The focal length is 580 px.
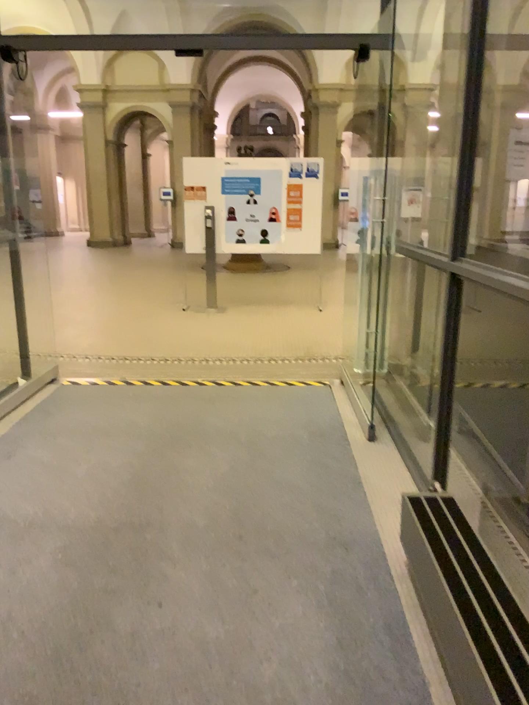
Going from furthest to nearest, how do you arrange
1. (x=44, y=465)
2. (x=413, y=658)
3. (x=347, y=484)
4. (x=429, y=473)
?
(x=44, y=465), (x=347, y=484), (x=429, y=473), (x=413, y=658)

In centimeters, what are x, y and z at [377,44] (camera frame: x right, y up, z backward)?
(79, 208, -404)

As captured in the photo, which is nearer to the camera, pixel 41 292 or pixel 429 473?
pixel 429 473

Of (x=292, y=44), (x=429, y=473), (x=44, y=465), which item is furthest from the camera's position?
(x=292, y=44)

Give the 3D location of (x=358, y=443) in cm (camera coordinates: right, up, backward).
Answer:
(57, -59, -348)

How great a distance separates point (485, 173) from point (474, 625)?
2.82 metres

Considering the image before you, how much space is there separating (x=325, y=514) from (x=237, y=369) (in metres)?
2.39

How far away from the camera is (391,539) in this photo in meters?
2.48

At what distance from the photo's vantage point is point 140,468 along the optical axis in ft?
10.3

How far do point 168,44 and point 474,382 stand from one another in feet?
11.1

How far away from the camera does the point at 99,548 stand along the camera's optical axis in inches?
94.2

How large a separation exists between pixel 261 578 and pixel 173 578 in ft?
1.10

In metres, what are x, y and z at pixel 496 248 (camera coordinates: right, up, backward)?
(1.42, 0.59, -3.56)

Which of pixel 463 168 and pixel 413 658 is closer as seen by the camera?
pixel 413 658

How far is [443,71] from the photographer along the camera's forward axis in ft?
12.5

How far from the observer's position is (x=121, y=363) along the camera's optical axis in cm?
497

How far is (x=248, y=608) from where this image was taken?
2049 mm

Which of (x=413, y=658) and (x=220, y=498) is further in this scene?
(x=220, y=498)

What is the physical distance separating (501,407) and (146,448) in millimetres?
2409

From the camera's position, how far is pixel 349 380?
4.65 meters

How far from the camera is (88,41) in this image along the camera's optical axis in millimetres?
4086

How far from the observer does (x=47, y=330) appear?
4.88m

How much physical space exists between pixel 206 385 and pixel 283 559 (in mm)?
2380
